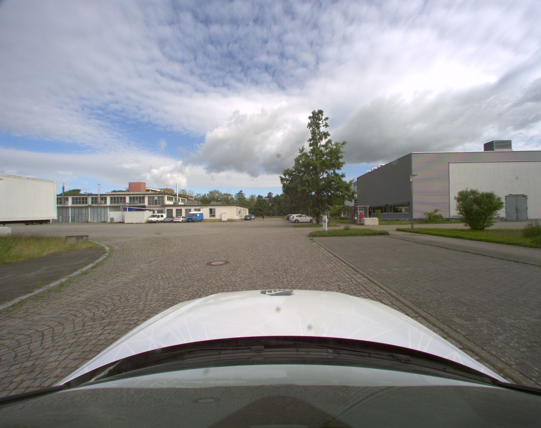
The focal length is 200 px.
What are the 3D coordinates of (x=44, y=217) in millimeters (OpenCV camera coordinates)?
(-14062, 285, 12404)

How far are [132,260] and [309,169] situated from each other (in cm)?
1864

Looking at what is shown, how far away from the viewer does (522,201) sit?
81.5 ft

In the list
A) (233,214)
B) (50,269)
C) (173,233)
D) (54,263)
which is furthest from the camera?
(233,214)

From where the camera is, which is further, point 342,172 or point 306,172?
point 342,172

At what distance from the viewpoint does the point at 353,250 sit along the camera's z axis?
8.08m

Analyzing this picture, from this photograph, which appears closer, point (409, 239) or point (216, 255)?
point (216, 255)

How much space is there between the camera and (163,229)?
22755 mm

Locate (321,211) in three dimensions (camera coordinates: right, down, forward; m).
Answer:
(5.40, -0.15, 23.39)

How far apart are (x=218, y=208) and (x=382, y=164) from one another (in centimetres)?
3793

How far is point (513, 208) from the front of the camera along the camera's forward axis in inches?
978

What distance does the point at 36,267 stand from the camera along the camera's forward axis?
6011 millimetres

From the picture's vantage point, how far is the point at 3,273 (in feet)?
17.7

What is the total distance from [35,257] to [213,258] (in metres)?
6.64

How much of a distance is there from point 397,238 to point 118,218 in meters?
57.1

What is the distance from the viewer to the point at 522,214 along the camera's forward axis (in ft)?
81.5

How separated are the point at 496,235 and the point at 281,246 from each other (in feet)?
35.4

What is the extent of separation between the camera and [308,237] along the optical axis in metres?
12.6

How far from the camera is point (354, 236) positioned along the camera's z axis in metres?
12.5

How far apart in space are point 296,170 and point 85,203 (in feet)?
196

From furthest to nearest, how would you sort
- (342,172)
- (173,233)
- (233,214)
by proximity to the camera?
(233,214) > (342,172) > (173,233)

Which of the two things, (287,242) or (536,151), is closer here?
(287,242)

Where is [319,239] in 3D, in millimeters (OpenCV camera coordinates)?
(2516, 1494, 11380)
